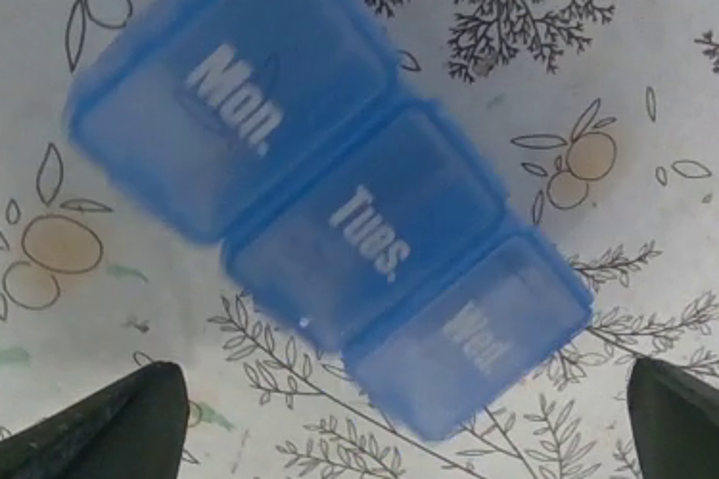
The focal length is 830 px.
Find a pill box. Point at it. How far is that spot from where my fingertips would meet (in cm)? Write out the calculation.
Where the fingertips would meet: pixel (405, 378), depth ≈ 14.9 cm
Pill box: pixel (248, 117), depth ≈ 11.6 cm
Forward = object depth - fingertip depth = 11.6 - 14.9 = -3.3 cm
Right of the fingertips ≈ -2.2 cm
Down from the fingertips ≈ -4.0 cm
Straight-line distance = √(forward² + right² + down²) = √((-3.3)² + (-2.2)² + (-4.0)²) = 5.6 cm
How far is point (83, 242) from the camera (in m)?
0.14
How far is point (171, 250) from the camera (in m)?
0.14
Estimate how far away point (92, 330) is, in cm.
15.0
